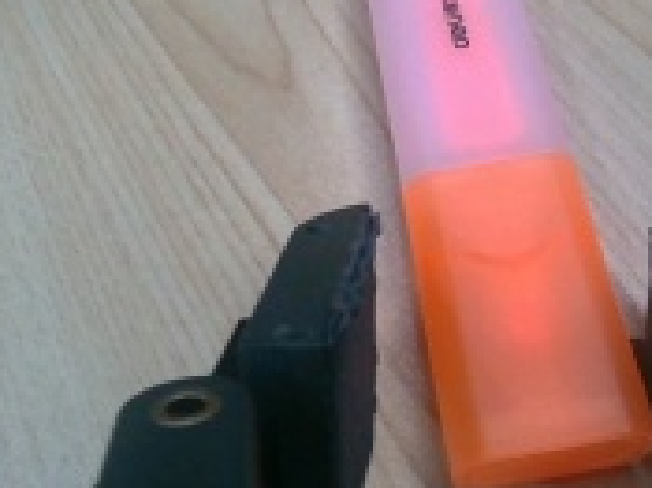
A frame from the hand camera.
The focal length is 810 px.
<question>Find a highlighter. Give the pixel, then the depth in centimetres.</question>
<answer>(x=489, y=143), 10.9cm</answer>
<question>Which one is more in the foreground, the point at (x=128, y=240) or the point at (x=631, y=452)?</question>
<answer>the point at (x=631, y=452)</answer>
